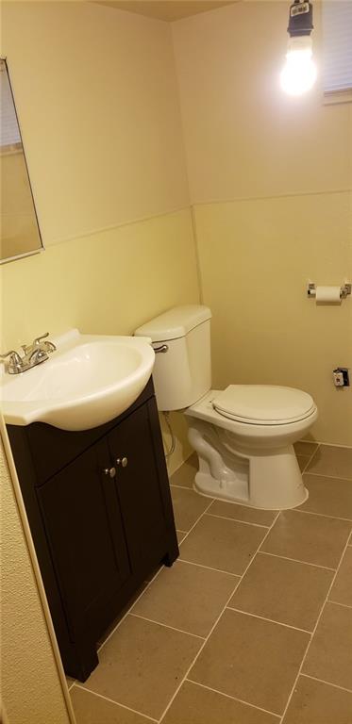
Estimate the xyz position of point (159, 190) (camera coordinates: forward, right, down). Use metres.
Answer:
(2.61, -0.08, -0.77)

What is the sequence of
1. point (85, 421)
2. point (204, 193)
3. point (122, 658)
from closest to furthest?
point (85, 421) → point (122, 658) → point (204, 193)

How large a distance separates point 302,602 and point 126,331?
1.23 meters

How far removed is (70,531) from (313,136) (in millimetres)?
1889

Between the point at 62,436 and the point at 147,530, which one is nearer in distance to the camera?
the point at 62,436

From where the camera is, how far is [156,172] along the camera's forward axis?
8.45ft

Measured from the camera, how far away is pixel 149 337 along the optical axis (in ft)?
7.17

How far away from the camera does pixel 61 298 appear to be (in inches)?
80.9

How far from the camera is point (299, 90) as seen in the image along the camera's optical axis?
78.8 inches

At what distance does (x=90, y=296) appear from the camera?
7.23 ft

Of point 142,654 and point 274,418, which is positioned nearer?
point 142,654

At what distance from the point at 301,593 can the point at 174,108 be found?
213 cm

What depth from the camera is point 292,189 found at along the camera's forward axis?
260cm

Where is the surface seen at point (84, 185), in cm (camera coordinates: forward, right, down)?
(214, -34, -65)

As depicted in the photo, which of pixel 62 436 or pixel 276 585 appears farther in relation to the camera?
pixel 276 585

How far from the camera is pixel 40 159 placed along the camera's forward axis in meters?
1.93

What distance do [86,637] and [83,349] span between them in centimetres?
90

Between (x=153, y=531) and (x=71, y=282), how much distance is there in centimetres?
94

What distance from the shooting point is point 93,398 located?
148 centimetres

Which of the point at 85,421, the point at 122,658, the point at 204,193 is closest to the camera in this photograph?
the point at 85,421

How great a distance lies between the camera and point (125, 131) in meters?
2.35

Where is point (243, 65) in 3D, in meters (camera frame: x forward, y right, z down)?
(2.53, 0.29, -1.29)

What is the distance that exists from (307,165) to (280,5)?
64 cm
